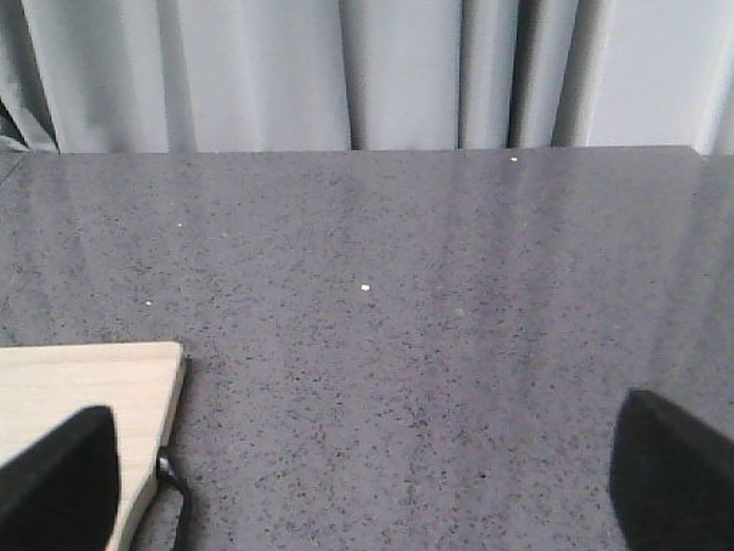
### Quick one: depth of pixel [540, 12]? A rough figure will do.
645 millimeters

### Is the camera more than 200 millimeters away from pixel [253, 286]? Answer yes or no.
yes

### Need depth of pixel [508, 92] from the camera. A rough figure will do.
688 millimeters

